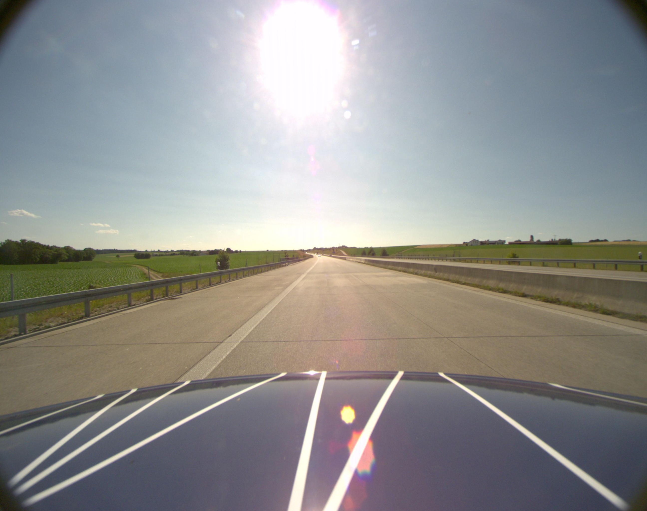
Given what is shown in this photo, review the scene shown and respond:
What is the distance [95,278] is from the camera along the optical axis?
69564 millimetres

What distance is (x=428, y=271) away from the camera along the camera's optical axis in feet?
48.7

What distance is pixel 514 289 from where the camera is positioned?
26.4ft

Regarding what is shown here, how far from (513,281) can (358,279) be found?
789 centimetres

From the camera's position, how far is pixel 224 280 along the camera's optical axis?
16.4 meters

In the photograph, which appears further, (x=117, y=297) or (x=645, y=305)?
(x=117, y=297)

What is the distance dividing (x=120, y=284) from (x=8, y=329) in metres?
59.6

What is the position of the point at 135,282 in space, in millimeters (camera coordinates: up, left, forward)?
(-5801, 45610, 54748)

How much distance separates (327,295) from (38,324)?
28.1ft

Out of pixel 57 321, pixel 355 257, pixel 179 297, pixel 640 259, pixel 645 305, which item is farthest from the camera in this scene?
pixel 355 257

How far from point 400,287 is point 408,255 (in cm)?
5283

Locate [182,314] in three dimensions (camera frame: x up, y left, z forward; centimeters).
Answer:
(-172, 437, 696)

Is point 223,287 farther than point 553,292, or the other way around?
point 223,287

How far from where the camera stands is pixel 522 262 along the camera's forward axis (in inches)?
1065

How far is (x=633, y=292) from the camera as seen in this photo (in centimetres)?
498

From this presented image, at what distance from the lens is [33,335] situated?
539 cm

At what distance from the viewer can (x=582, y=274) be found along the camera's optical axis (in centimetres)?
1443

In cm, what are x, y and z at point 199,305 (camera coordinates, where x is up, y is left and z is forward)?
(-170, 449, 816)

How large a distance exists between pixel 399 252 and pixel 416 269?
179 ft

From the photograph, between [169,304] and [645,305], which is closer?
[645,305]

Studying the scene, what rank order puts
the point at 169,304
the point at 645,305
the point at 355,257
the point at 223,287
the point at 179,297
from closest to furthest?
1. the point at 645,305
2. the point at 169,304
3. the point at 179,297
4. the point at 223,287
5. the point at 355,257

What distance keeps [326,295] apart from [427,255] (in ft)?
149

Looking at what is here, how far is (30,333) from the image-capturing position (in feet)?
18.1
